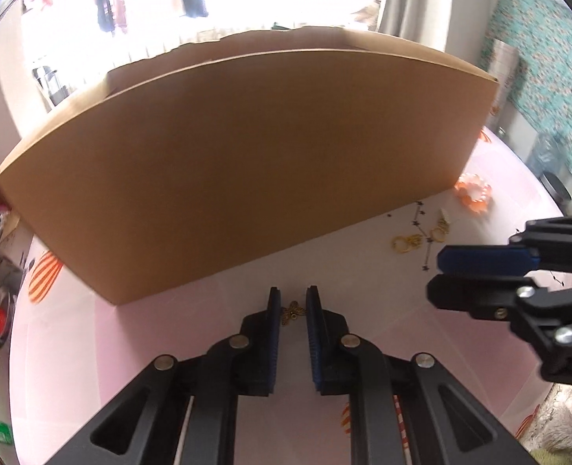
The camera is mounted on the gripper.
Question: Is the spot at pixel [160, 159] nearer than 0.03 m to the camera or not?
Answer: no

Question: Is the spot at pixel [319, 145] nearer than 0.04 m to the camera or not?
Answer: no

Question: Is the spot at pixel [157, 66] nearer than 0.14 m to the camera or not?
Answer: no

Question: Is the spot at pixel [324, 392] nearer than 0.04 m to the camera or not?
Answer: no

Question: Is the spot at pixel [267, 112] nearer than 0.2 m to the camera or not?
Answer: yes

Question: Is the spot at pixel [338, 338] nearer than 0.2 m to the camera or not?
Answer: yes

